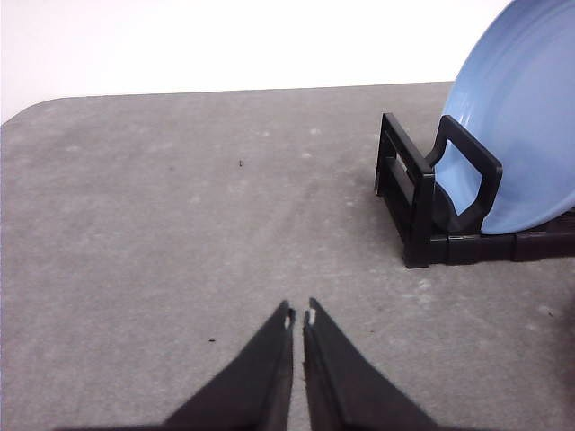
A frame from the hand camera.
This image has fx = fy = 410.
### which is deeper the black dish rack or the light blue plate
The light blue plate lies farther out.

